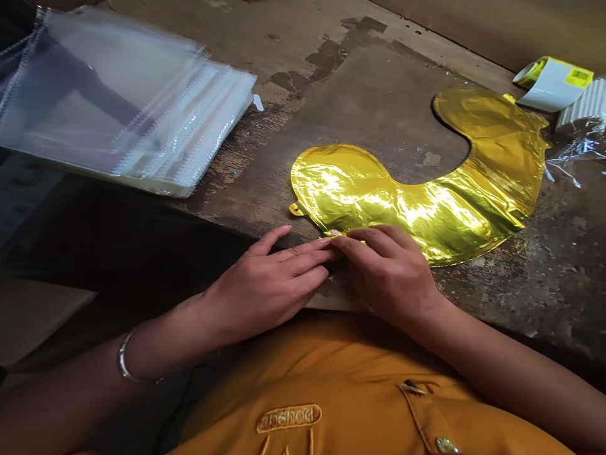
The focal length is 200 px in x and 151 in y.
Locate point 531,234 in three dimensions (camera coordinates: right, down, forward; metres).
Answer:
(0.332, 0.013, 0.258)

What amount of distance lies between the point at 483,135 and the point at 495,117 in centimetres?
5.4

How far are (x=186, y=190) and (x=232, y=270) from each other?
12.3 cm

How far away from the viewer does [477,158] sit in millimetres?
276

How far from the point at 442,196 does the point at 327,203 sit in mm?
156

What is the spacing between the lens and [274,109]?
26.9cm

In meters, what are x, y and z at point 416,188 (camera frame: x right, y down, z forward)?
(0.150, -0.068, 0.249)

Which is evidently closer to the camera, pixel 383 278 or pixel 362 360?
pixel 383 278

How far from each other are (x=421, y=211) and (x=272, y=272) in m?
0.207

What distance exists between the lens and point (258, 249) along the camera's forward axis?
194 millimetres

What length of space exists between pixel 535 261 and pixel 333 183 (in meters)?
0.317

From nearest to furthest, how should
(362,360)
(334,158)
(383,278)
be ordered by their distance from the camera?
(383,278) → (362,360) → (334,158)

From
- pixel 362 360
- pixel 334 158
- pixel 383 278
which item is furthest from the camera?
pixel 334 158

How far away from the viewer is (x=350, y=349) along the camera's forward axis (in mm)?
201

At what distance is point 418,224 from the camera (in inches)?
9.42

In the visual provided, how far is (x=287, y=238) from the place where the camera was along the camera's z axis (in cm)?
22.6

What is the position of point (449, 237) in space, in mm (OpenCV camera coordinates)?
(186, 17, 236)

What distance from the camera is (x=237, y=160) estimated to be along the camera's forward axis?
9.63 inches

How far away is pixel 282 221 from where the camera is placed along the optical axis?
0.755ft

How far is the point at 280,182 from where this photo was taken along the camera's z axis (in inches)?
9.57

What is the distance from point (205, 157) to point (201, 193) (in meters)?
0.050

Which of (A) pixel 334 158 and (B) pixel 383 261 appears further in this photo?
(A) pixel 334 158
